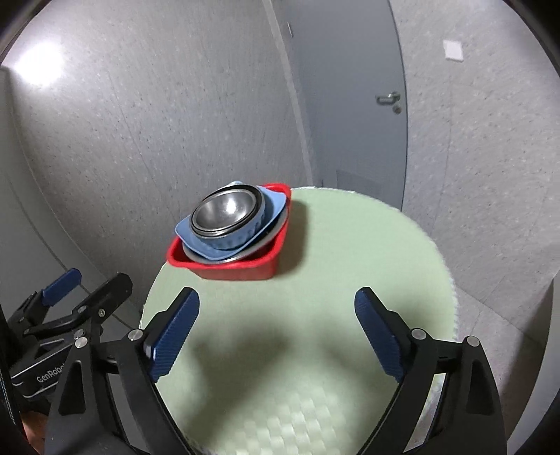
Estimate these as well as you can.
Give me the range from the camera to the point at (x=443, y=134).

Seen from the camera, the point at (x=443, y=134) lies at a depth of 704 mm.

Estimate the distance that separates the point at (x=216, y=122) and the point at (x=274, y=57).

Measured in 3D, the distance from the point at (x=216, y=122) to the point at (x=274, y=57) is 633 mm.

Estimate the camera's range to the point at (x=232, y=312).

The picture puts the point at (x=232, y=312) at a depth of 331 mm.

Need depth of the point at (x=274, y=57) from the camera.

The point at (x=274, y=57) has a depth from the camera of 1121 mm.

If I drew a straight line from the point at (x=208, y=227) to the point at (x=443, y=134), how long would it be?

In the real scene, the point at (x=208, y=227) and the point at (x=443, y=134) are separated by 1070 mm, point to point.

whether the point at (x=216, y=122) is farther from the viewer than the point at (x=208, y=227)
Yes or no?

yes

